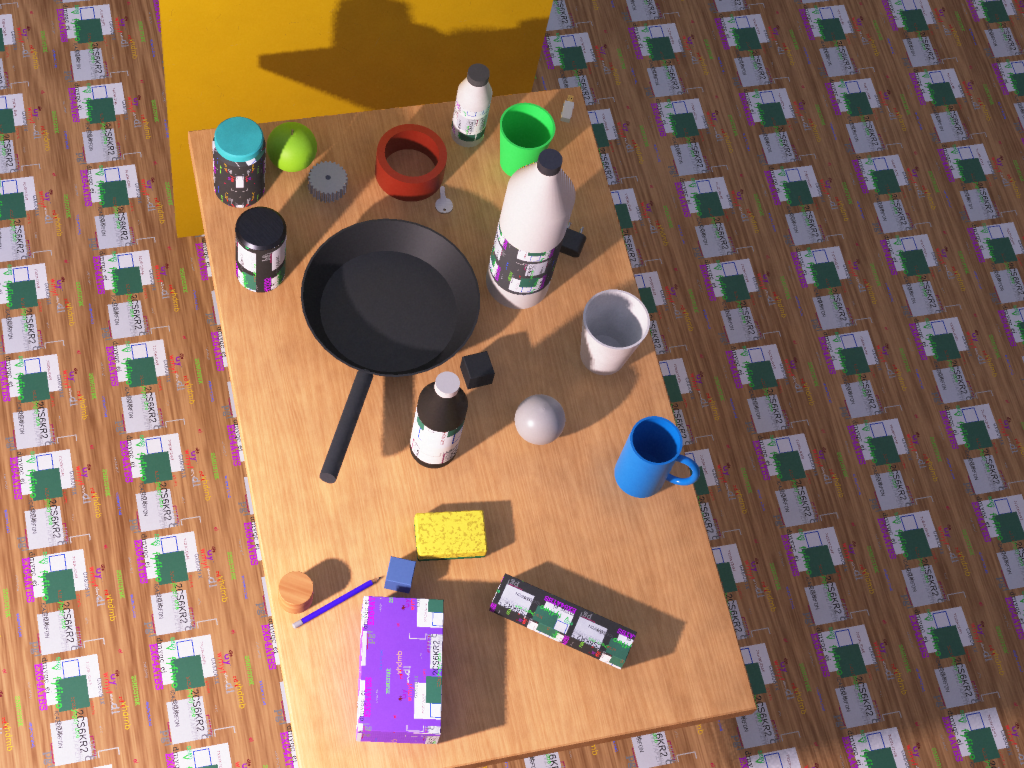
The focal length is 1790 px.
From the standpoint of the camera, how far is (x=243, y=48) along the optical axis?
2.695m

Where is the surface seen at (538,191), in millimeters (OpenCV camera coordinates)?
(33, -239, 2232)

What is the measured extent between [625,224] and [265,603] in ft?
3.174

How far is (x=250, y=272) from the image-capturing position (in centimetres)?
237.4

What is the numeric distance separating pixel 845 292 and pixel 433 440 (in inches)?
49.45

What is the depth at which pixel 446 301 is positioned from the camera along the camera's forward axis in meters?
2.451

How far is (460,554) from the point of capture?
2.280m

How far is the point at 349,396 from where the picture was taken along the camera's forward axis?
232.2 centimetres

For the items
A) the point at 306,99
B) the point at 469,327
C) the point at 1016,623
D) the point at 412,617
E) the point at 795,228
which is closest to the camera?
the point at 412,617

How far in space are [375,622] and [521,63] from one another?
1.087 meters

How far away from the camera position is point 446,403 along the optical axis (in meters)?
2.202

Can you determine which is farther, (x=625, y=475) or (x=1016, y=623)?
(x=1016, y=623)

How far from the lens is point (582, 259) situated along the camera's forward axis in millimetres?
2512

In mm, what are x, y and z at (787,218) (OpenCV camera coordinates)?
(511, -307, 3330)

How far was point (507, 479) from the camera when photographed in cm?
235.2

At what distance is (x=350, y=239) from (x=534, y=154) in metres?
0.282

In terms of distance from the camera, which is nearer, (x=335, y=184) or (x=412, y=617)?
(x=412, y=617)
